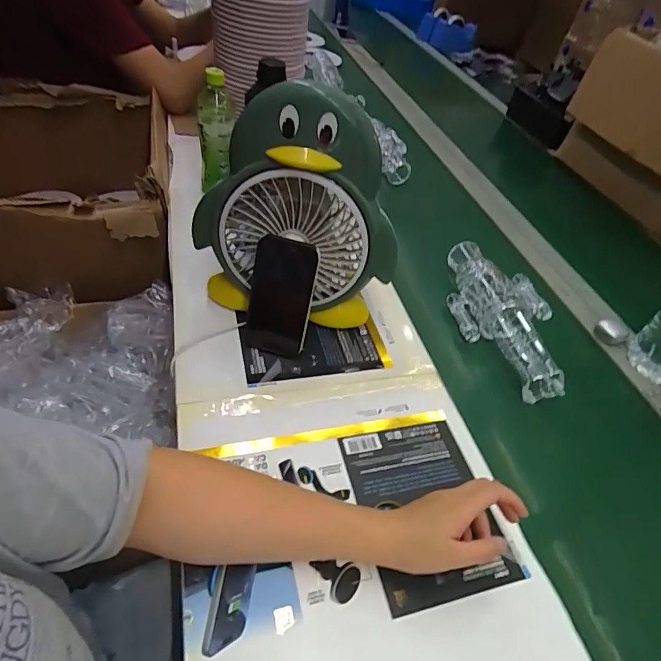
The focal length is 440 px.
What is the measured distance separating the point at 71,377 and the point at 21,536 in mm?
446

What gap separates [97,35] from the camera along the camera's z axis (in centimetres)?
99.7

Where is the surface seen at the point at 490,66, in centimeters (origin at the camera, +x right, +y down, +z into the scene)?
(58.3, -96.1, 161.0)

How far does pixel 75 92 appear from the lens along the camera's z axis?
3.182ft

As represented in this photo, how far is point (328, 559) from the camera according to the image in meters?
0.404

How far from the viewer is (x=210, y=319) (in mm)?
625

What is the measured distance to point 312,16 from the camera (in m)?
2.115

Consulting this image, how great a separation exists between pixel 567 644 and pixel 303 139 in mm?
550

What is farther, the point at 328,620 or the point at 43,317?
the point at 43,317

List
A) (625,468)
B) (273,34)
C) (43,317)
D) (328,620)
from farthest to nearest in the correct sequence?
(273,34) > (43,317) > (625,468) > (328,620)

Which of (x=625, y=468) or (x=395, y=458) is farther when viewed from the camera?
(x=625, y=468)

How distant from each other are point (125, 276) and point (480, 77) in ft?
4.933

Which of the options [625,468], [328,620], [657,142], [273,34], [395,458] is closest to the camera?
[328,620]

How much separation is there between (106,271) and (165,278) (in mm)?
97

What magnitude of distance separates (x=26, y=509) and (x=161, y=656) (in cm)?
28.4

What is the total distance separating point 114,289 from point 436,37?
6.424 feet

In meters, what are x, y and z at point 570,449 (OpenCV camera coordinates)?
(0.393, 0.194, 0.724)

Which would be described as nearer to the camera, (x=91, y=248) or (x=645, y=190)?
(x=91, y=248)

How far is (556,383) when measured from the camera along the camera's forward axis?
58.3cm

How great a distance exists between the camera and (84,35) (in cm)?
101.2

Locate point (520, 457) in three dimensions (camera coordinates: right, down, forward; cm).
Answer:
(33.3, 22.4, 77.6)

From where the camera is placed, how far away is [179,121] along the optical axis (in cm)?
105.8

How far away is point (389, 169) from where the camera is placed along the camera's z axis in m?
0.988
